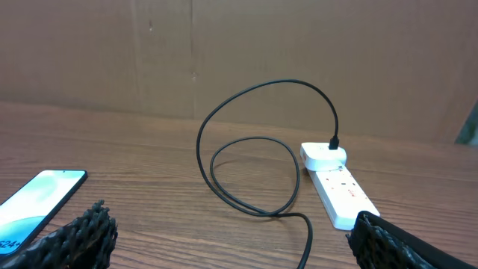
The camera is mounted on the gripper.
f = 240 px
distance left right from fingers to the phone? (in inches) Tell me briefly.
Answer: From here, 10.9 inches left.
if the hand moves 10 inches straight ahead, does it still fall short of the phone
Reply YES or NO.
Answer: NO.
